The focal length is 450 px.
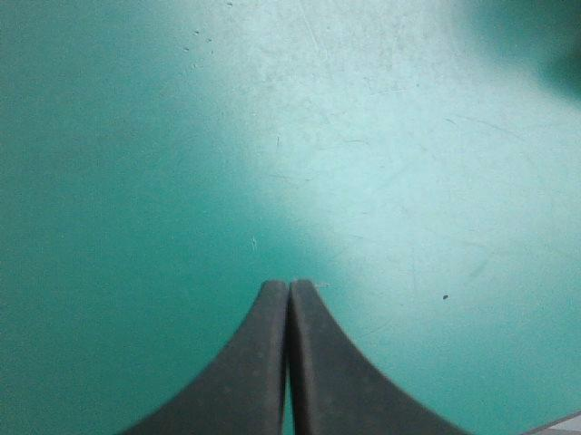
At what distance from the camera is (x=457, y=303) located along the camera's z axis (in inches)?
11.00

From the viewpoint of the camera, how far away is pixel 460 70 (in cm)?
29.2

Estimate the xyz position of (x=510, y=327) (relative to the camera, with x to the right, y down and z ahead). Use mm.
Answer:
(137, 81, 277)

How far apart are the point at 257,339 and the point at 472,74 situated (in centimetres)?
26.3

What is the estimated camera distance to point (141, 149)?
0.291 meters

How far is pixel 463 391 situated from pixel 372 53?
0.219 meters

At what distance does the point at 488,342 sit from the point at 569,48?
193 millimetres

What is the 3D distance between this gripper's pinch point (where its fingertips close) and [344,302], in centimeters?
16.9

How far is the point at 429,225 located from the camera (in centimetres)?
28.4

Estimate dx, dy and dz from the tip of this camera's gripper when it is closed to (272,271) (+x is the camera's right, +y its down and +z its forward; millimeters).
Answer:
(-10, 17, 164)

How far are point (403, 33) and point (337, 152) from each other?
9.0 centimetres

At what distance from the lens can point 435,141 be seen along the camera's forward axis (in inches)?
11.34

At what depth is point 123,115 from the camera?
11.54 inches

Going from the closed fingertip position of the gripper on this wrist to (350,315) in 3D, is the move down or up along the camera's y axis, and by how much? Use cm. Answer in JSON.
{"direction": "down", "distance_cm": 4.4}

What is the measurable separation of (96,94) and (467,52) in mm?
242

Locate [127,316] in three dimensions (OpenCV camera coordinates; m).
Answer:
(-0.100, 0.077, 0.285)

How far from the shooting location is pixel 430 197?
0.285 m

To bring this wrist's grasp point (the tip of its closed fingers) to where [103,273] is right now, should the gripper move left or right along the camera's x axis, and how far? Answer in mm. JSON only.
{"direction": "left", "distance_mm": 118}

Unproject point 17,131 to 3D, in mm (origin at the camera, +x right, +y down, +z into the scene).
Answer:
(-175, -41, 295)

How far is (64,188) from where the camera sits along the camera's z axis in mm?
291

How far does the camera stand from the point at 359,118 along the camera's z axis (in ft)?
0.954

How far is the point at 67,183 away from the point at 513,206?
11.14 inches
